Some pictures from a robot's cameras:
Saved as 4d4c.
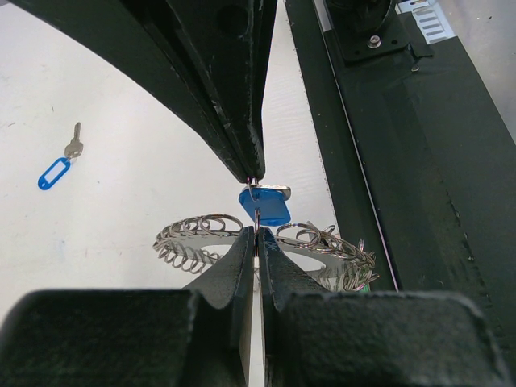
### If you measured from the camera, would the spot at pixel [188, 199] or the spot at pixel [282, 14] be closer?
The spot at pixel [188, 199]

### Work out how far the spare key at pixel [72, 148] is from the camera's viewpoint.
Approx. 40.2 cm

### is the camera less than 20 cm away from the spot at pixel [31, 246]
No

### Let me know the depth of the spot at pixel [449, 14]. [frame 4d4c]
Approx. 34.4 cm

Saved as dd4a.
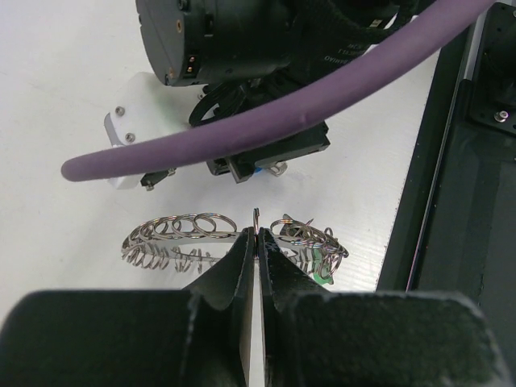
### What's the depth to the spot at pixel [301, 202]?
Approx. 33.8 cm

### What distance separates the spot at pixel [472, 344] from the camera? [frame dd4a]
Approx. 3.0 cm

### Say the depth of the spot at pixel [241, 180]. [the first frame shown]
Approx. 13.9 cm

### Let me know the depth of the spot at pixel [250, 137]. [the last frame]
Approx. 7.5 cm

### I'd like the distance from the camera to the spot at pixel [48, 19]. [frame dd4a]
Approx. 39.7 cm

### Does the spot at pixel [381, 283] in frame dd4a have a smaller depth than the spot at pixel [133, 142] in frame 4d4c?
Yes

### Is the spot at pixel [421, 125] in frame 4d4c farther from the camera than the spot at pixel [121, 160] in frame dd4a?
Yes

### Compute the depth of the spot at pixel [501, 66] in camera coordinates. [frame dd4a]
Approx. 38.3 cm

